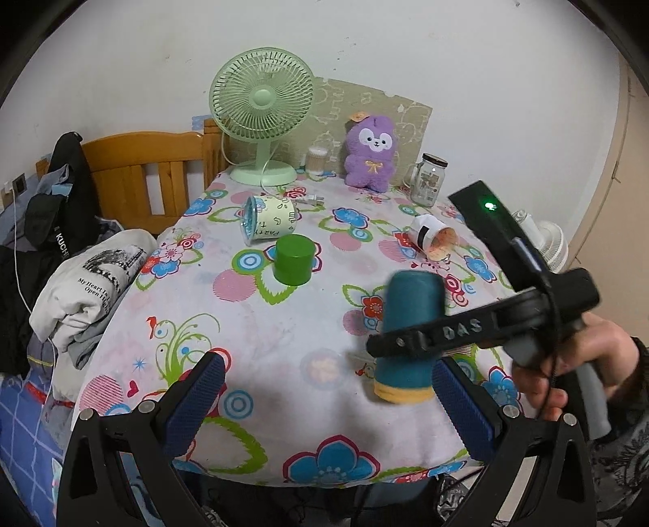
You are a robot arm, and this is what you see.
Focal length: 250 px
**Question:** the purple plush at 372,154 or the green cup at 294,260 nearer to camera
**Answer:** The green cup

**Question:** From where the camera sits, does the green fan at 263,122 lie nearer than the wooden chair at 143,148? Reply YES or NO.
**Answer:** YES

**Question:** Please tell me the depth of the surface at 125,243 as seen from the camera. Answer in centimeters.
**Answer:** 47.3 cm

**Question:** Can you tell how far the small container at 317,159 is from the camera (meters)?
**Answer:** 0.627 m

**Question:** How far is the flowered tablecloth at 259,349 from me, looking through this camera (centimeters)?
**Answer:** 24.0 cm

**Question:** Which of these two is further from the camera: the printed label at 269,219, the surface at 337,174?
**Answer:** The surface at 337,174

